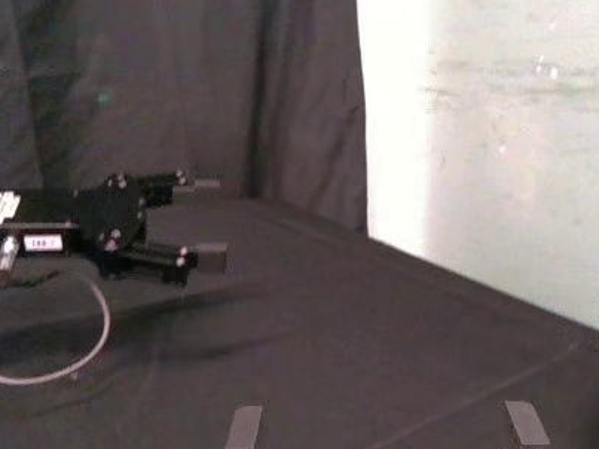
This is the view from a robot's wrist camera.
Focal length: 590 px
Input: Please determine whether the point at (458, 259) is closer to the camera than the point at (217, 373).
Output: no
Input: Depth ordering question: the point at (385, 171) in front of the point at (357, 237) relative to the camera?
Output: no
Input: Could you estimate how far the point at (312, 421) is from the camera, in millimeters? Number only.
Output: 351
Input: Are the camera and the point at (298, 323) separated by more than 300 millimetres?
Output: yes
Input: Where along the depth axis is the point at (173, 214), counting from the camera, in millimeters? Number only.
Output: 839
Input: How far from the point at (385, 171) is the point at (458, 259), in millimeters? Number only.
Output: 245
